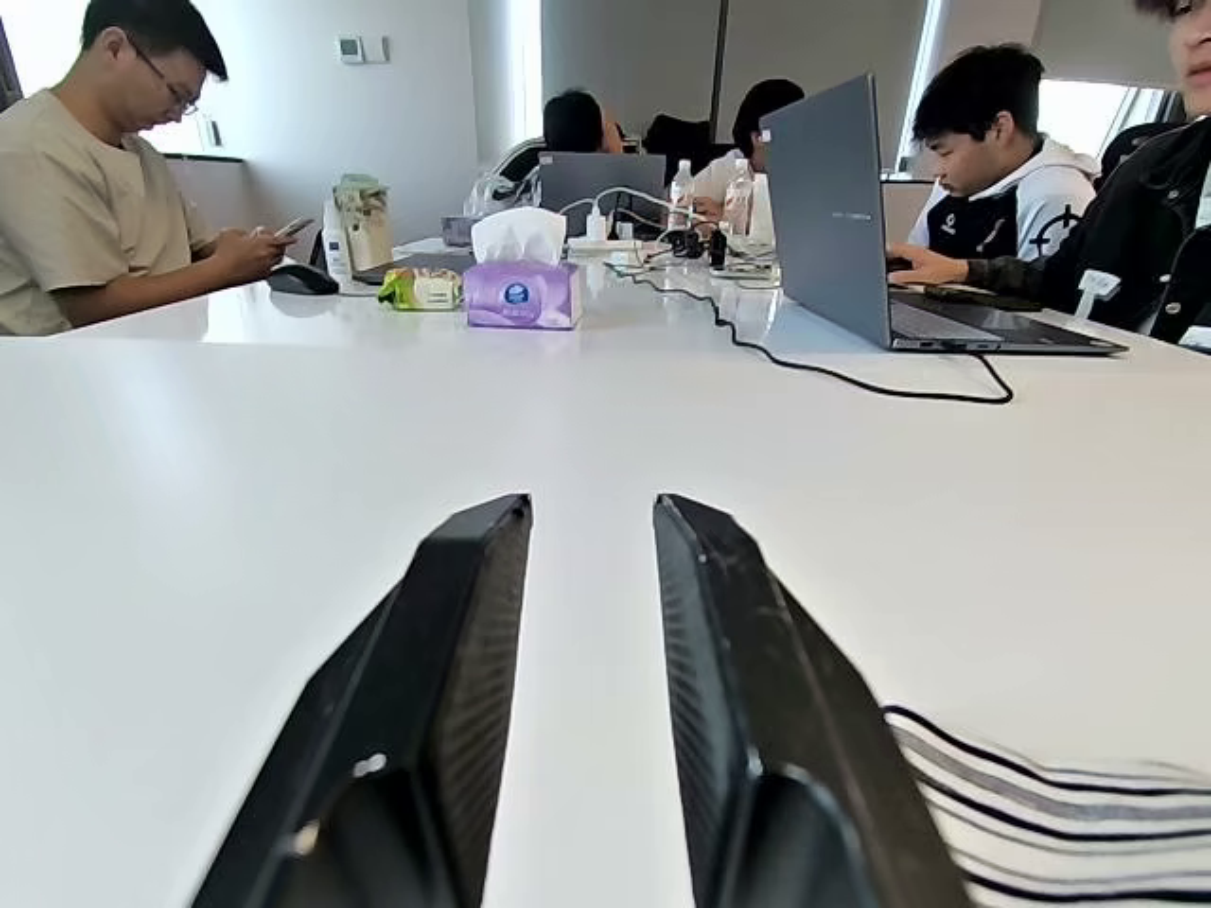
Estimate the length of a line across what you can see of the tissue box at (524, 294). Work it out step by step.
Physical span ≈ 12.7 cm
Opposite edges: (463, 292), (580, 297)
Span in the image = sqrt((580 - 463)^2 + (297 - 292)^2) = 117 px
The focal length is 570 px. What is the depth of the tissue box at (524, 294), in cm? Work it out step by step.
Distance from the camera = focal length * physical span / span in the image = 570 * 12.7 / 117 = 61.9 cm
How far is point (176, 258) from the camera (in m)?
1.021
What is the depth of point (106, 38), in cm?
85.3
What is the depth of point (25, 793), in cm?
14.9
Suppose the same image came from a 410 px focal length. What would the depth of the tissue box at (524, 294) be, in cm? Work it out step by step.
Distance from the camera = focal length * physical span / span in the image = 410 * 12.7 / 117 = 44.5 cm
